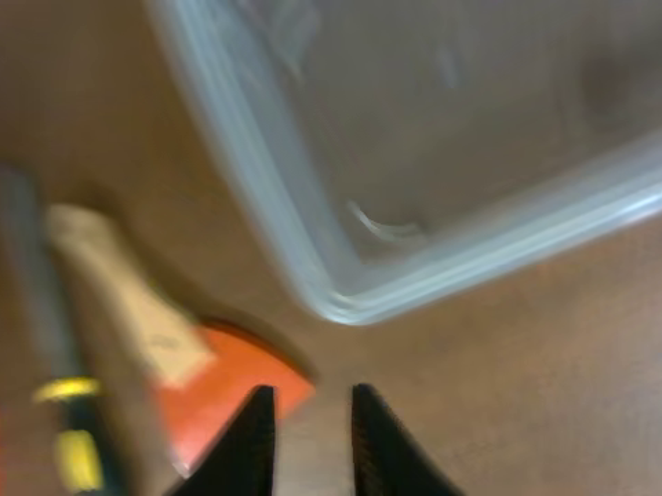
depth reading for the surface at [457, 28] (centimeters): 25.0
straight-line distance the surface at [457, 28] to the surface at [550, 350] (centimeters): 18.4
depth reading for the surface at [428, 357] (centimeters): 25.5
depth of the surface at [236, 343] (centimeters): 27.2
